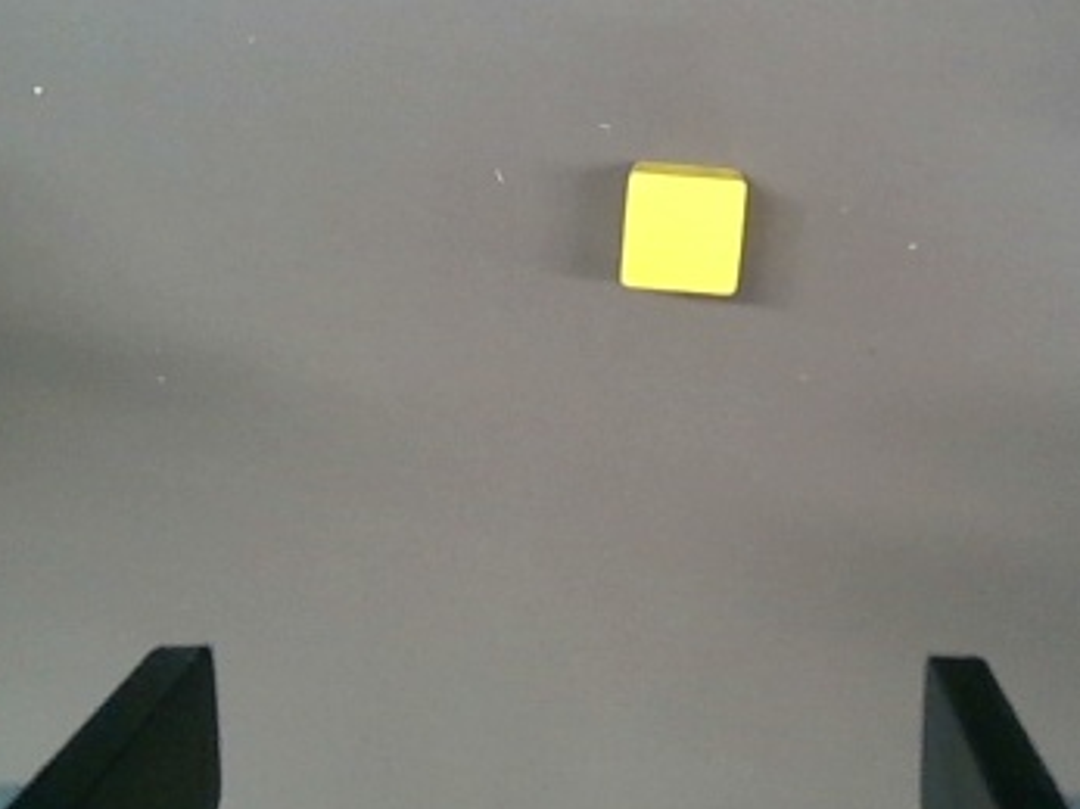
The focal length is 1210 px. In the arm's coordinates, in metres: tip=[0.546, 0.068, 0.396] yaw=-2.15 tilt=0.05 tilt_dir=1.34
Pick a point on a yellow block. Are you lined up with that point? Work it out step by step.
Yellow block: pixel (683, 234)
Going straight down, the gripper lands at: (671, 276)
Offset right in the image ≈ 0.005 m
Offset up in the image ≈ 0.018 m
Image right, in the arm's axes = (cos(yaw), sin(yaw)) = (cos(-2.15), sin(-2.15)) = (-0.547, -0.837)
Image up, in the arm's axes = (-sin(yaw), cos(yaw)) = (0.837, -0.547)
Move = offset right × image right + offset up × image up = 0.005 × (-0.547, -0.837) + 0.018 × (0.837, -0.547) = (0.012, -0.014) m
New position = tip + move = (0.546, 0.068) + (0.012, -0.014) = (0.558, 0.054) m
Distance to move = √(0.012² + (-0.014)²) = 0.018 m
Lined up (within 0.02 m)? 0.018 < 0.02, so yes
